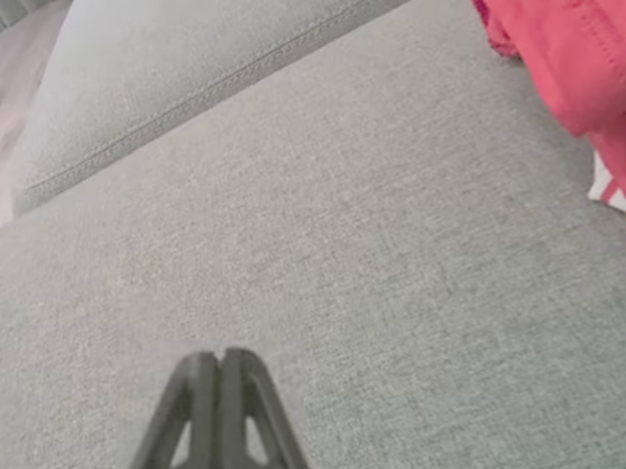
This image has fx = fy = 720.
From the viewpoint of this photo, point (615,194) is 0.217 m away.
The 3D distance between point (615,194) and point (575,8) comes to 0.052 m.
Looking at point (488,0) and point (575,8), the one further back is point (488,0).
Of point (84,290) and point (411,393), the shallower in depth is point (411,393).
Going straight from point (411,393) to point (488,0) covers 0.127 m.
